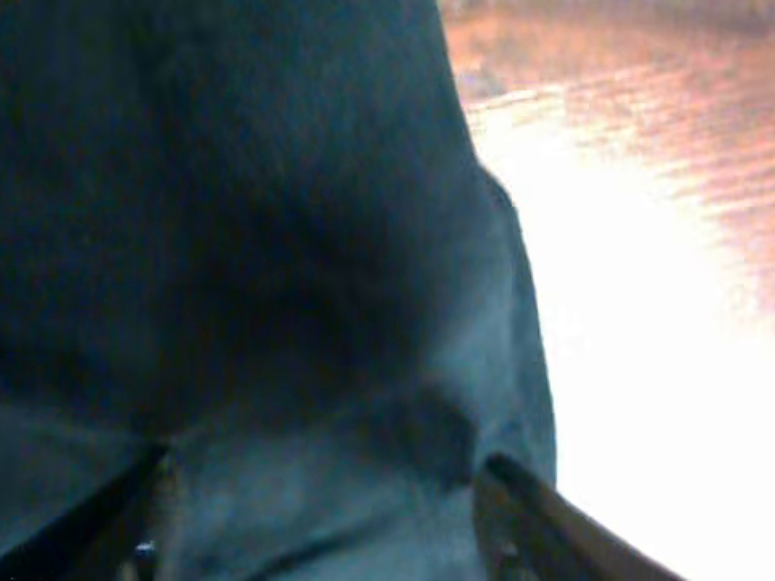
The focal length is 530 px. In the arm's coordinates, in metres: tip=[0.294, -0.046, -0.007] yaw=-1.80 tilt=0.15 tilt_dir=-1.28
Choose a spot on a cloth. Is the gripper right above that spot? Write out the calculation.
Cloth: pixel (297, 323)
Spot straight below the gripper: (322, 463)
Error right in the image ≈ -0.005 m
Error up in the image ≈ 0.029 m
Image right, in the arm's axes = (cos(yaw), sin(yaw)) = (cos(-1.80), sin(-1.80)) = (-0.227, -0.974)
Image up, in the arm's axes = (-sin(yaw), cos(yaw)) = (0.974, -0.227)
Move = error right × image right + error up × image up = -0.005 × (-0.227, -0.974) + 0.029 × (0.974, -0.227) = (0.029, -0.002) m
Goal = tip + move = (0.294, -0.046) + (0.029, -0.002) = (0.323, -0.048) m
Length of the move = √(0.029² + (-0.002)²) = 0.029 m
Lined up (within 0.02 m)? 0.029 ≥ 0.02, so no
